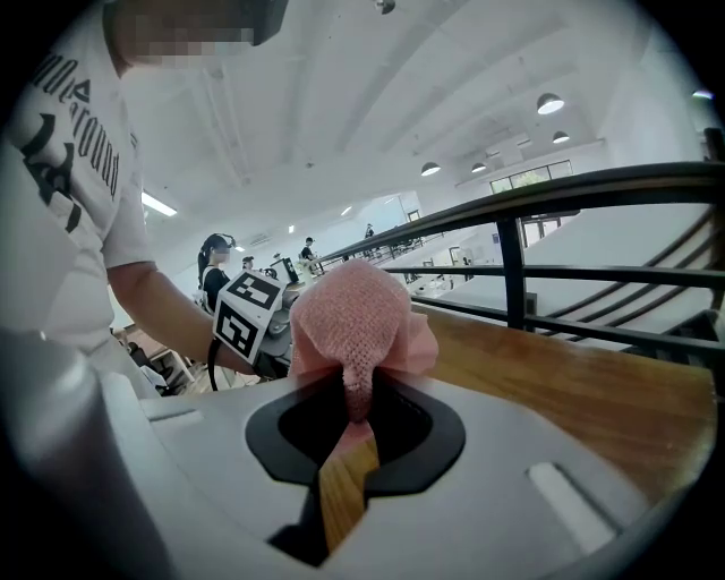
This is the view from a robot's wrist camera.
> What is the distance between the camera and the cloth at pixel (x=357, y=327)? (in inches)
3.7 in
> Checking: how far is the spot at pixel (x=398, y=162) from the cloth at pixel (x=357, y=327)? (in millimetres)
5937 mm
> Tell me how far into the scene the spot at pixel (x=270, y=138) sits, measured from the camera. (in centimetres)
236.6 cm
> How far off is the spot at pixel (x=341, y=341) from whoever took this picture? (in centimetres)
9.3 cm
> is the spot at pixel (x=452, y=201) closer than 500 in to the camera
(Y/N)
Y
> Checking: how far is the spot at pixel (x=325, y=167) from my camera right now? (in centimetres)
382.7 cm
